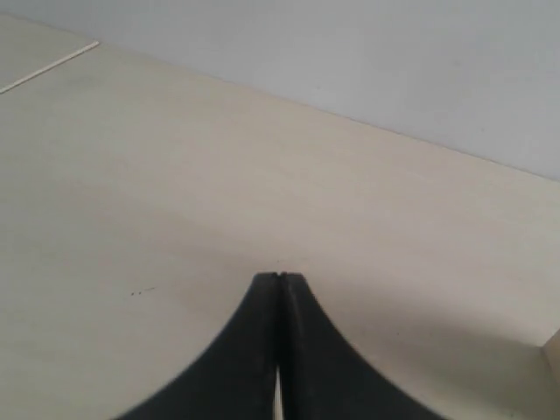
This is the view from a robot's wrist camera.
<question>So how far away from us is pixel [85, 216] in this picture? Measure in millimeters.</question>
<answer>That's 371 mm.</answer>
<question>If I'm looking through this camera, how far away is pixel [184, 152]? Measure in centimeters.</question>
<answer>Maybe 48.7 cm.</answer>
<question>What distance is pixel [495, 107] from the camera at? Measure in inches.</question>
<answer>Looks like 24.9 in.</answer>
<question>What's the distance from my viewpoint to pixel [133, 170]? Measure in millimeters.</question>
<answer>438 mm or so.</answer>
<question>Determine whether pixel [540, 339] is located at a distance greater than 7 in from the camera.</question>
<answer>Yes.</answer>
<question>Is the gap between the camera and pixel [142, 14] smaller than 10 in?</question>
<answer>No.</answer>
